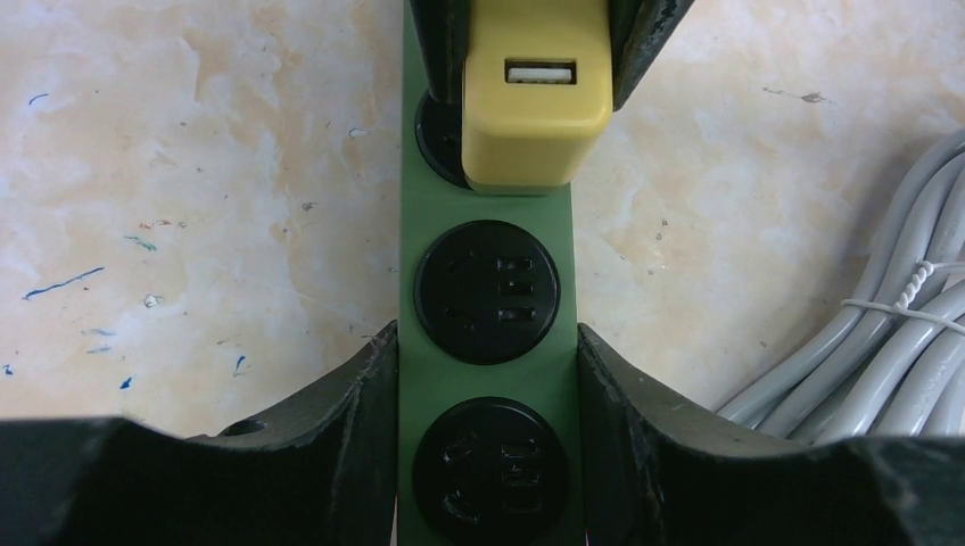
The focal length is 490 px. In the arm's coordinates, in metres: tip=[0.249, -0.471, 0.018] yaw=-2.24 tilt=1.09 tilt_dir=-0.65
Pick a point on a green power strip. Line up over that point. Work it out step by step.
Green power strip: pixel (534, 380)
Going straight down, the gripper lands at: (490, 336)
Offset right in the image: about 0.012 m
Offset up in the image: about -0.013 m
Image right, in the arm's axes = (cos(yaw), sin(yaw)) = (cos(-2.24), sin(-2.24)) = (-0.620, -0.784)
Image up, in the arm's axes = (-sin(yaw), cos(yaw)) = (0.784, -0.620)
Move = offset right * image right + offset up * image up = 0.012 * (-0.620, -0.784) + (-0.013) * (0.784, -0.620) = (-0.018, -0.001) m
Target = tip + move = (0.249, -0.471) + (-0.018, -0.001) = (0.231, -0.472) m
Length of the move = sqrt((-0.018)^2 + (-0.001)^2) = 0.018 m
Lined up before moving (within 0.02 m)? 0.018 < 0.02, so yes
